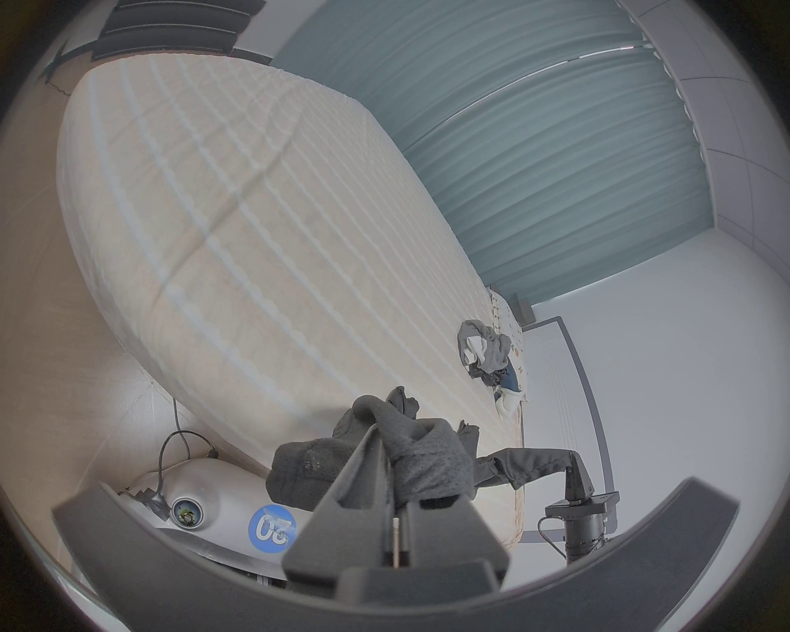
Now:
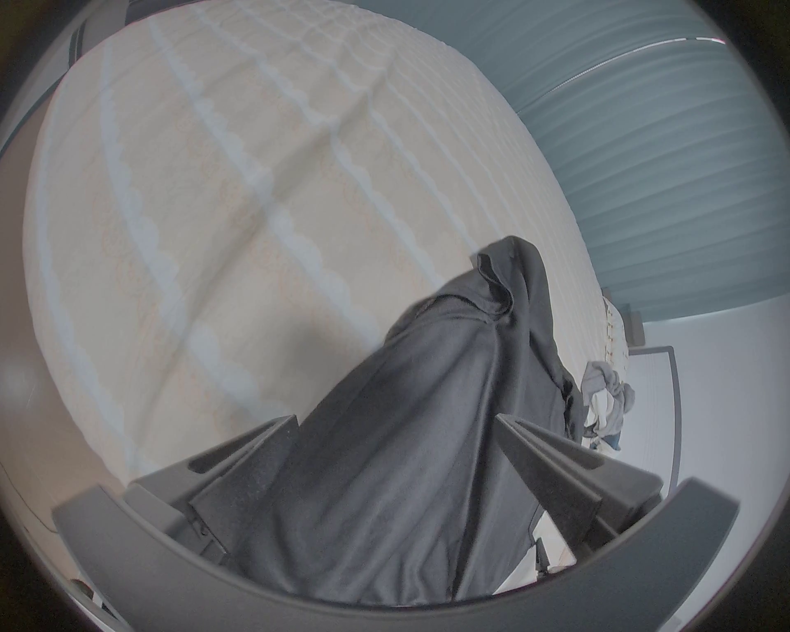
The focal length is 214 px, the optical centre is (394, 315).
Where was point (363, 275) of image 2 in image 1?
[276, 231]
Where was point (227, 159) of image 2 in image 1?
[221, 179]
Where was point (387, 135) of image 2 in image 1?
[289, 175]
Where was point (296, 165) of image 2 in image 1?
[249, 186]
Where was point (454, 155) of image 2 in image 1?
[328, 184]
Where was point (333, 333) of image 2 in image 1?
[263, 248]
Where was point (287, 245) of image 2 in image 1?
[246, 215]
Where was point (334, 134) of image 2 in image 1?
[264, 174]
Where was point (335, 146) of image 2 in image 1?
[265, 179]
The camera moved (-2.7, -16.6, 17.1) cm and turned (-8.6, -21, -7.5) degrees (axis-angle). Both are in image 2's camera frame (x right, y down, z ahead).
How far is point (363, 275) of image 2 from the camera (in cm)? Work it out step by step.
Match in image 1: (276, 231)
Lens distortion: too large to triangulate
Estimated depth ≈ 14.0 cm
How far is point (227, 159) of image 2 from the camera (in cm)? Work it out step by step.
Match in image 1: (221, 179)
Lens distortion: too large to triangulate
Estimated depth ≈ 9.4 cm
